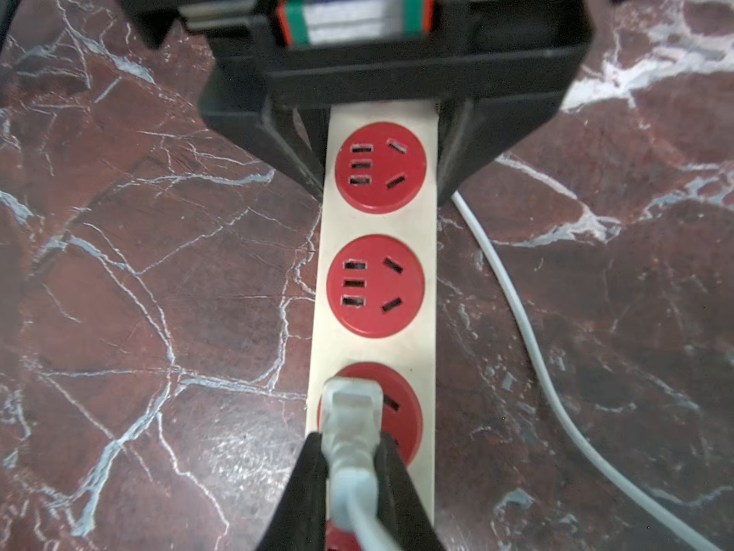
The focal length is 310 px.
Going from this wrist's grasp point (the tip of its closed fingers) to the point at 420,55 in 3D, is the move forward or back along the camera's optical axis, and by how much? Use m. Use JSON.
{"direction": "back", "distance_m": 0.028}

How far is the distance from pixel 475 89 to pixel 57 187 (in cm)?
22.9

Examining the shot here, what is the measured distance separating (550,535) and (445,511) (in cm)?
4.2

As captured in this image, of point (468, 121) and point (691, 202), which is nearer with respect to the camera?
point (468, 121)

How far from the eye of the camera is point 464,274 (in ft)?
0.489

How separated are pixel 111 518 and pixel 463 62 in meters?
0.217

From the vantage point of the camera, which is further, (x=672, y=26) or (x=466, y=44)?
(x=672, y=26)

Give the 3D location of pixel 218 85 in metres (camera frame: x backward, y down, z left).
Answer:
(-0.088, -0.052, 0.044)

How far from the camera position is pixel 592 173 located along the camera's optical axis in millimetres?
154

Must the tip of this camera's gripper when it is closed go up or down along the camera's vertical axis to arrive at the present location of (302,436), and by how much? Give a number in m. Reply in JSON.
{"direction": "down", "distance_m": 0.019}

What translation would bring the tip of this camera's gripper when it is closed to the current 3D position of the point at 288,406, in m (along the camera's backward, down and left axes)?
(-0.047, 0.007, 0.032)

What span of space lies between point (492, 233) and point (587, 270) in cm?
4.4

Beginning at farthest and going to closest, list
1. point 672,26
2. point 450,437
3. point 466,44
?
point 672,26 → point 450,437 → point 466,44

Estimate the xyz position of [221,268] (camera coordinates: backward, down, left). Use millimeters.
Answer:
(-156, -3, 76)

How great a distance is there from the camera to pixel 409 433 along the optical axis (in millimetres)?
102

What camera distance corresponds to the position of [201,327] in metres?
0.152

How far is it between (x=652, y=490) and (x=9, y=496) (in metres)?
0.291

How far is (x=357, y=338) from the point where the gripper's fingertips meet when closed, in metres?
0.033

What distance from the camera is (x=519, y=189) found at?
0.507 ft

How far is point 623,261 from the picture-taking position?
0.481 ft

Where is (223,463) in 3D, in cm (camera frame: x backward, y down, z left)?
(-14.0, 8.1, 6.7)

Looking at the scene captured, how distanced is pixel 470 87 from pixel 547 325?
0.109m

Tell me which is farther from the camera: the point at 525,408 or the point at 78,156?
the point at 78,156

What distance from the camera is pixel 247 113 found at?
0.086 metres

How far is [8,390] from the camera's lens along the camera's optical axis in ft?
0.496

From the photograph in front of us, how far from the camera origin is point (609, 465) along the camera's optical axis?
0.434ft

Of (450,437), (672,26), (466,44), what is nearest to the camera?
(466,44)
